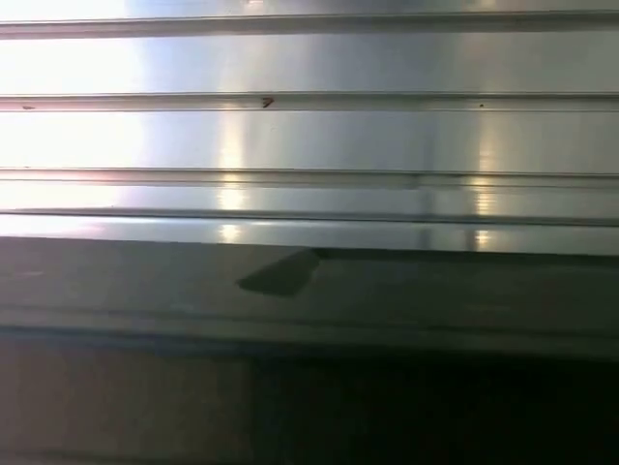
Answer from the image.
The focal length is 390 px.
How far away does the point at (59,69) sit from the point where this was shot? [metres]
0.219 metres
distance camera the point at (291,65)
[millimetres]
214 millimetres
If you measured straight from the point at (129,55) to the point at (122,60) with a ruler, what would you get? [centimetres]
0.5 centimetres
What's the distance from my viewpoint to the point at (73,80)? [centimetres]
22.1 centimetres
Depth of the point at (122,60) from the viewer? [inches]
8.4 inches
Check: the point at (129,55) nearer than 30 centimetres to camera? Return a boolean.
true
